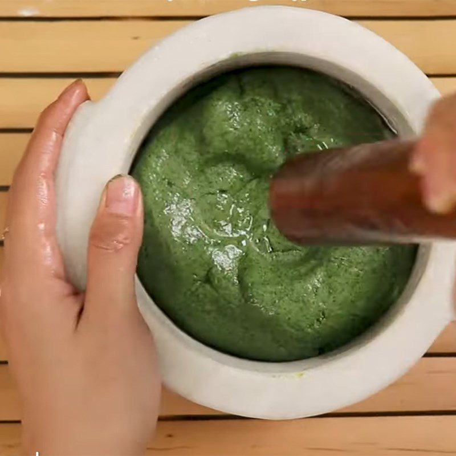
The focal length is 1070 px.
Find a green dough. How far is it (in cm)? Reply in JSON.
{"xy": [237, 228], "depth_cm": 47.2}
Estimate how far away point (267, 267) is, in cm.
46.7
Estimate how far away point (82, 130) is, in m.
0.443
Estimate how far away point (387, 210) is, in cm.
34.0
